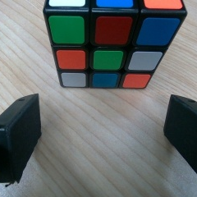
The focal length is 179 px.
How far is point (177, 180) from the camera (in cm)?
9.0
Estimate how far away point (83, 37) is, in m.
0.071
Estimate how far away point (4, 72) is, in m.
0.123
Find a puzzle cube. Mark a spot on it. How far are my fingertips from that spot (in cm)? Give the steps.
Where the fingertips would meet: at (99, 108), depth ~ 11.2 cm
Puzzle cube: at (112, 42), depth ~ 7.3 cm
Ahead = object depth - fingertip depth = 7.3 - 11.2 = -3.9 cm
Right of the fingertips ~ 0.2 cm
Down from the fingertips ~ -2.9 cm
Straight-line distance = sqrt(ahead**2 + right**2 + down**2) = sqrt((-3.9)**2 + 0.2**2 + (-2.9)**2) = 4.9 cm
